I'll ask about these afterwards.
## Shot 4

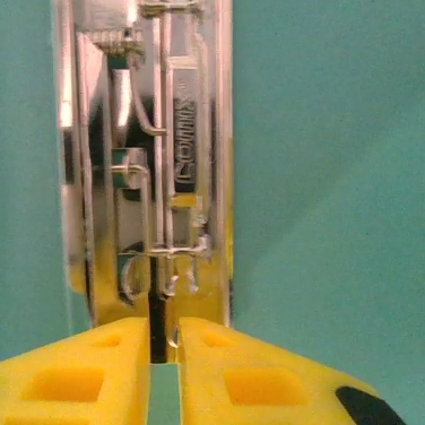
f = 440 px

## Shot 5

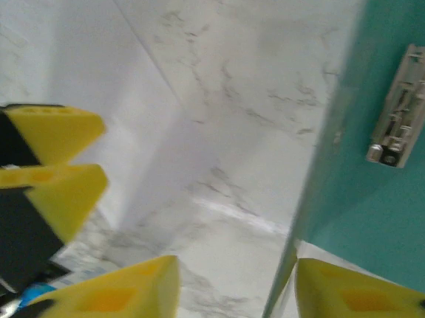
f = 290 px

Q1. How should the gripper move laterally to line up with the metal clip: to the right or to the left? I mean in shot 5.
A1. Right

